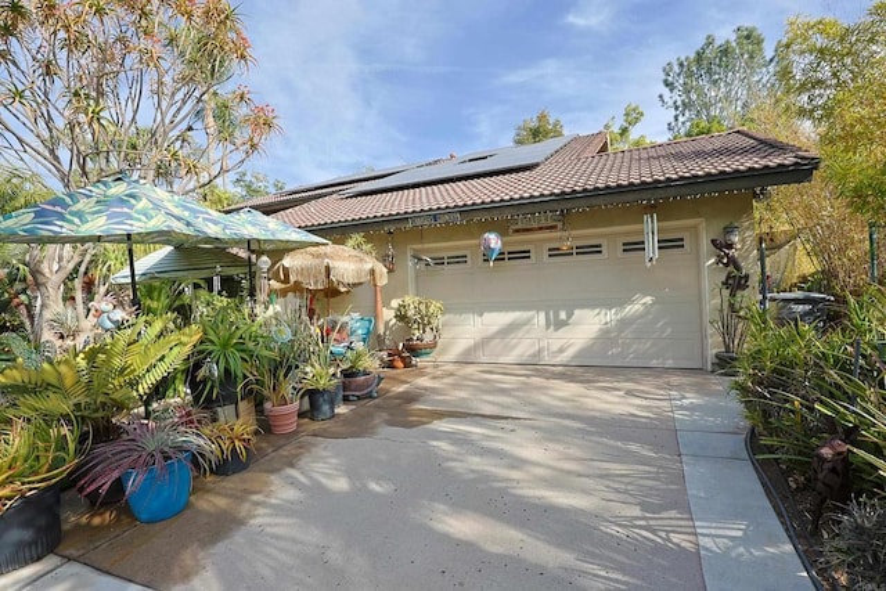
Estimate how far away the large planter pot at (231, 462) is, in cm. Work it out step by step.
Edge pixels: (217, 475), (249, 449)
Physical span ≈ 35.9 cm
Span in pixels = √((249 − 217)² + (475 − 449)²) = 41 px
Focal length ≈ 410 px
Distance = focal length × physical span / span in pixels = 410 × 35.9 / 41 = 359.0 cm
